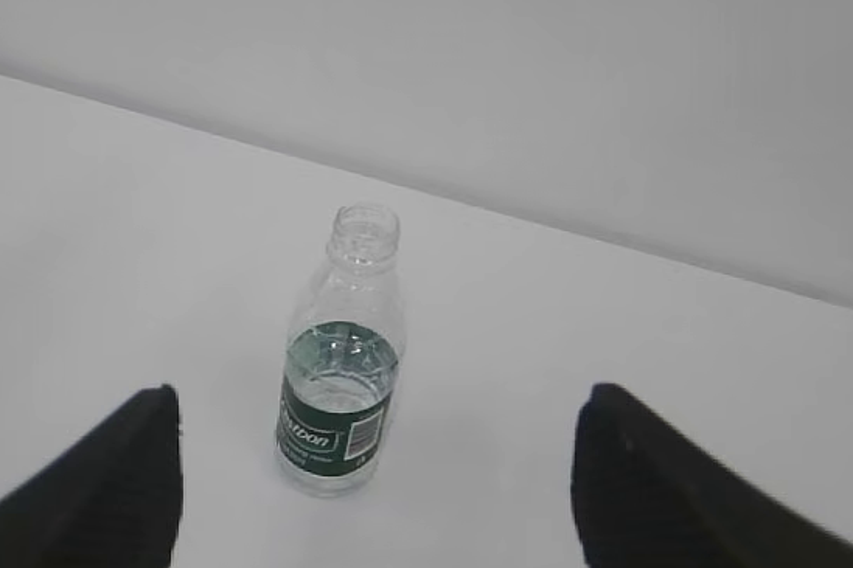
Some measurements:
* **the bottle - width:** 2 in
* **lens-to-bottle distance:** 14 in
